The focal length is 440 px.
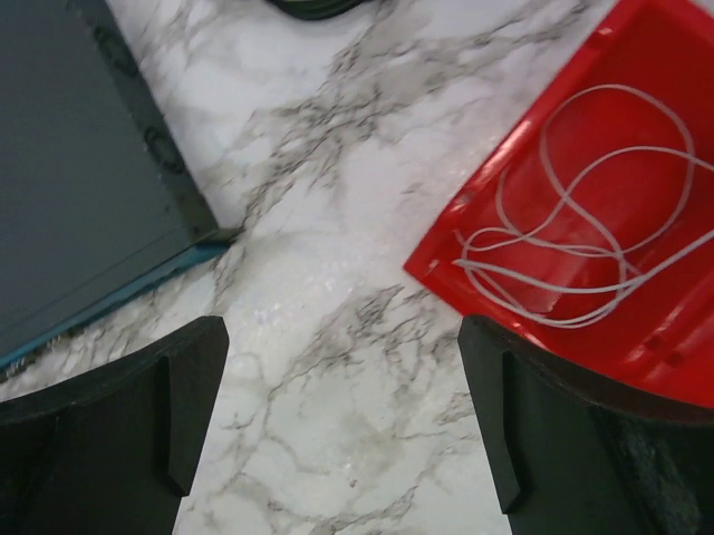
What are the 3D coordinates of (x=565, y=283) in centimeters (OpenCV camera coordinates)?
(13.2, 0.9, 28.0)

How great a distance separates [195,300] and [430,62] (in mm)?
244

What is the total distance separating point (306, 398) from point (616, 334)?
0.21 m

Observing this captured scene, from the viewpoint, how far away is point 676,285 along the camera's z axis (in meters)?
0.21

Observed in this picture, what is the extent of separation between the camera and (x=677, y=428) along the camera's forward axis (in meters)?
0.05

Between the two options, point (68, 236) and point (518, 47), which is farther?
point (68, 236)

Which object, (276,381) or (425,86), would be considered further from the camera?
(276,381)

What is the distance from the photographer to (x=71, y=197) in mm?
307

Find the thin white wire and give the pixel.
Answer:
[567,198]

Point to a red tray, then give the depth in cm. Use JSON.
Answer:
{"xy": [659, 56], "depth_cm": 21.8}

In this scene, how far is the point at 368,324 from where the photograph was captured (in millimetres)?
314

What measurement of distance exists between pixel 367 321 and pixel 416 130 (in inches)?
5.36

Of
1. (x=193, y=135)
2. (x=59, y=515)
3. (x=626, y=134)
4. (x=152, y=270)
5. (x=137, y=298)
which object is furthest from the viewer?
(x=137, y=298)

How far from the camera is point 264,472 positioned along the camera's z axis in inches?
13.50

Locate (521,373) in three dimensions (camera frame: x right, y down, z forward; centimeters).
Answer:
(3.6, 2.3, 9.8)

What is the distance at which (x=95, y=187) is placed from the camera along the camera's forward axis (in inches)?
11.92

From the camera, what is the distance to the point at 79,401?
0.254 ft

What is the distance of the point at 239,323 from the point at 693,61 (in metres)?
0.32

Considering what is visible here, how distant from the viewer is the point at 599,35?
0.643ft
